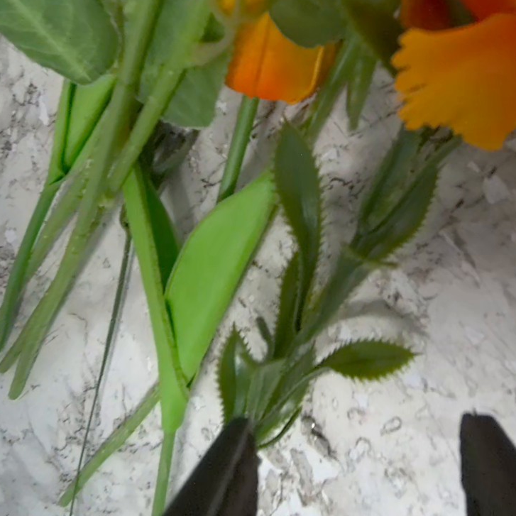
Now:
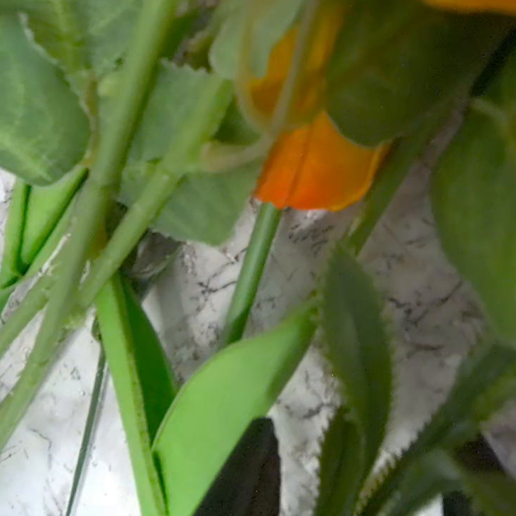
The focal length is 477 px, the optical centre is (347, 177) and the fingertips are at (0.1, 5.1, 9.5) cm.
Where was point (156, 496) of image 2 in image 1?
[167, 333]
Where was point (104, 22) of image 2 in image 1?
out of view
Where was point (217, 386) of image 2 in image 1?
[210, 239]
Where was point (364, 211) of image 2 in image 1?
[313, 107]
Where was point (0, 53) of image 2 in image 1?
out of view
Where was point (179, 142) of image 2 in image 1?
[179, 44]
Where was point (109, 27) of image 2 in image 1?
out of view
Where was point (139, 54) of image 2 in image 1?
out of view
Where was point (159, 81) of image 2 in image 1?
[165, 3]
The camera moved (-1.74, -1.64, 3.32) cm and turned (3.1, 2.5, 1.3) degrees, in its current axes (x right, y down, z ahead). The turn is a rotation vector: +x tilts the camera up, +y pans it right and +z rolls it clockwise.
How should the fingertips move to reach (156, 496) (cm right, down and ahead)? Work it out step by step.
Match in image 1: (167, 333)
Lens distortion: small
Without the rotation = (167, 333) rotated by (-3.1, -2.5, -1.3) degrees = (143, 370)
Parallax in y = 370 - 496 = -126 px
Pixels from centre = 370 - 177 = 193 px
Depth = (focal length * move down - pixels from centre * move ahead) / parallax = (477 * (-1.64) - 193 * 3.32) / (-126) = (-782.28 - 640.76) / (-126) = -1423.04 / (-126) = 11.3 cm
Right of the camera ≈ -4.5 cm
Down from the camera ≈ 7.1 cm
From the fingertips = (right, down, depth) - fingertips = (-4.5, 7.1, 11.3) - (0.1, 5.1, 9.5) = (-4.6, 2.0, 1.8) cm
Would closing now pinch that exact spot? no
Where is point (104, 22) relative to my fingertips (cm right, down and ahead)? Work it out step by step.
Match in image 1: out of view, so can't triangulate
Depth ≈ 8.1 cm
Right of the camera = (x - centre x) * depth / focal length = (104 - 347) * 8.1 / 477 = -4.1 cm
Down from the camera = (y - centre y) * depth / focal length = (22 - 177) * 8.1 / 477 = -2.6 cm
From the fingertips = (right, down, depth) - fingertips = (-4.1, -2.6, 8.1) - (0.1, 5.1, 9.5) = (-4.2, -7.7, -1.4) cm
Would closing now pinch that exact spot? no
